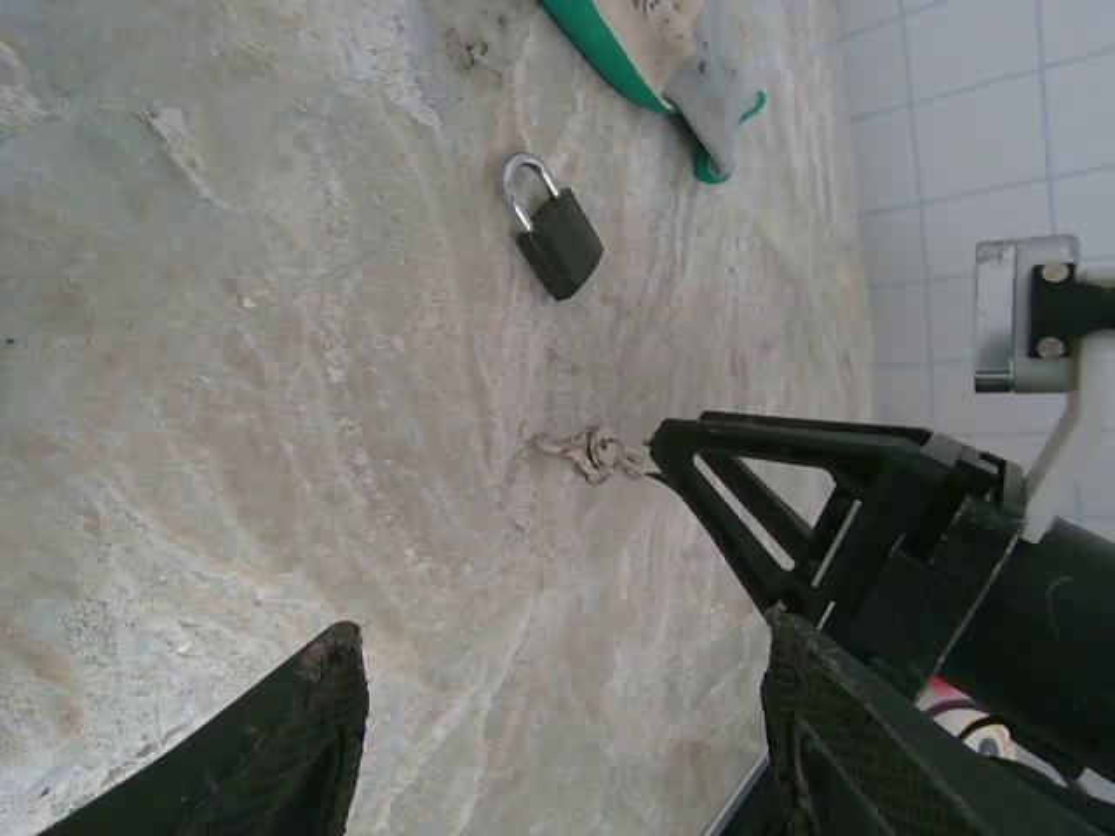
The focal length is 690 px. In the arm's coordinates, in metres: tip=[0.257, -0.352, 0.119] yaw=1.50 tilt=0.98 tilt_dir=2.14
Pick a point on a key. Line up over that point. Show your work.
Key: at (593, 457)
Where the gripper would land: (220, 568)
Gap right in the image ≈ 0.142 m
Gap up in the image ≈ 0.025 m
Image right, in the arm's axes = (cos(yaw), sin(yaw)) = (cos(1.50), sin(1.50)) = (0.071, 0.997)
Image up, in the arm's axes = (-sin(yaw), cos(yaw)) = (-0.997, 0.071)
Move = gap right * image right + gap up * image up = 0.142 * (0.071, 0.997) + 0.025 * (-0.997, 0.071) = (-0.015, 0.143) m
Goal = tip + move = (0.257, -0.352) + (-0.015, 0.143) = (0.242, -0.209) m
Length of the move = sqrt((-0.015)^2 + 0.143^2) = 0.144 m
Lined up before moving (within 0.02 m)? 0.144 >= 0.02, so no
